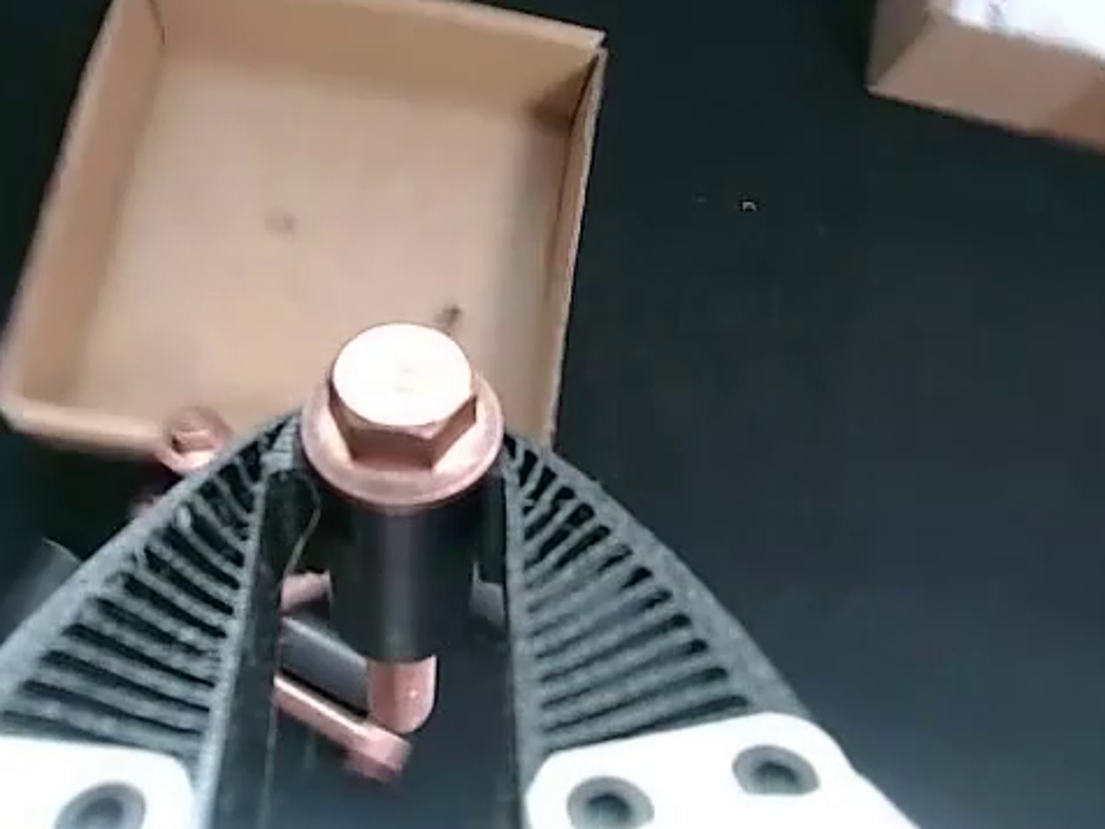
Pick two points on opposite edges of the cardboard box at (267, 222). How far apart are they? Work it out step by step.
True size ≈ 16.3 cm
Endpoints: (52, 179), (568, 283)
Size in the image = sqrt((568 - 52)^2 + (283 - 179)^2) = 526 px
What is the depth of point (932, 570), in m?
0.334
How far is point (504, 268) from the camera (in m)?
0.361
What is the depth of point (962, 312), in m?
0.364
